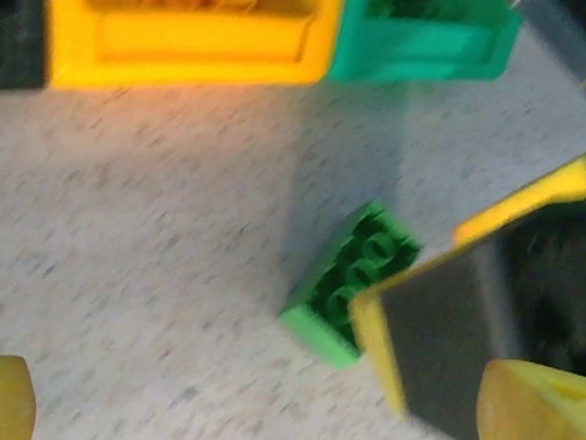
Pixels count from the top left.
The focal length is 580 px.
straight-line distance the surface at (419, 413) to the surface at (273, 352): 84 millimeters
line length the surface at (252, 45) to the surface at (339, 218): 90 millimeters
the surface at (48, 143) ↔ the surface at (64, 123) distance: 12 millimeters
closest to lens, the surface at (64, 123) or the surface at (419, 413): The surface at (419, 413)
lens-to-surface at (243, 137) distance: 265 millimeters
the surface at (252, 45) z distance from camera: 234 millimeters
camera-to-surface at (48, 143) distance: 220 millimeters
